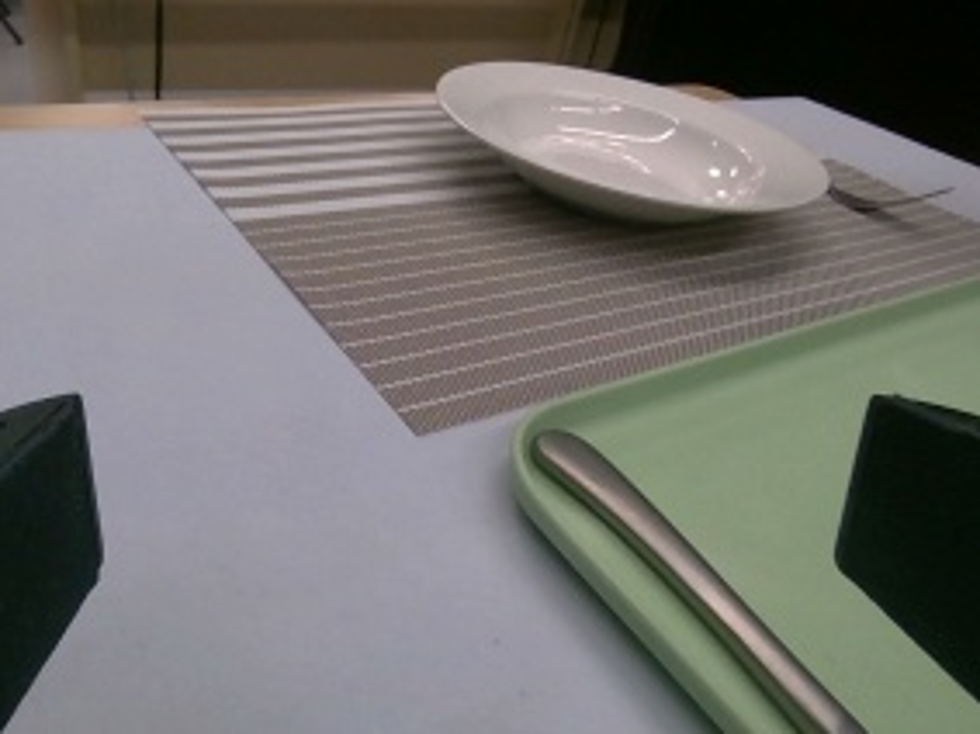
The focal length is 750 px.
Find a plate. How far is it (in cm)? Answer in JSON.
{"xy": [628, 147], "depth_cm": 46.7}
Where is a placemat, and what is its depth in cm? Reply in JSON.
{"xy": [496, 299], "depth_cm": 31.1}
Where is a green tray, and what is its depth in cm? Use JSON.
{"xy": [725, 431], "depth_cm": 25.7}
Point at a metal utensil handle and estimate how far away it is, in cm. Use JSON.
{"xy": [569, 455], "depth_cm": 22.3}
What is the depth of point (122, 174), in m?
0.355
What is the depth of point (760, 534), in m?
0.218
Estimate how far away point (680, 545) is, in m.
0.201
